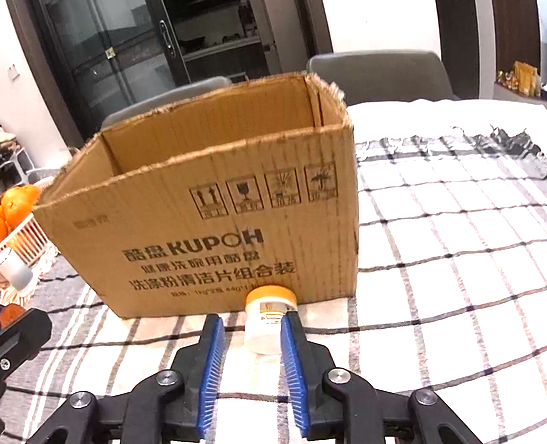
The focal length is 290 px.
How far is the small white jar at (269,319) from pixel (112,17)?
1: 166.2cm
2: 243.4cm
1
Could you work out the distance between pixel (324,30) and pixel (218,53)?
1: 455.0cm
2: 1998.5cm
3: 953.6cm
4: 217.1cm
4
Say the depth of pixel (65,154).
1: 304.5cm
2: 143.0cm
2
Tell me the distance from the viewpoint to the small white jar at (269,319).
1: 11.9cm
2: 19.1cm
2
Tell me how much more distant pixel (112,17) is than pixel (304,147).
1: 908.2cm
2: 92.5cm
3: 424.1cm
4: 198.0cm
2
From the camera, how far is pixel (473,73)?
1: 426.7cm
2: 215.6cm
2
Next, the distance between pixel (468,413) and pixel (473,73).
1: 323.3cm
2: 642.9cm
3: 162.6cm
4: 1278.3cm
1
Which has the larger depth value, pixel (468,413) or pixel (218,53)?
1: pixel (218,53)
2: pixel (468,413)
1
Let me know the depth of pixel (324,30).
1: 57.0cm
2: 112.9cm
2
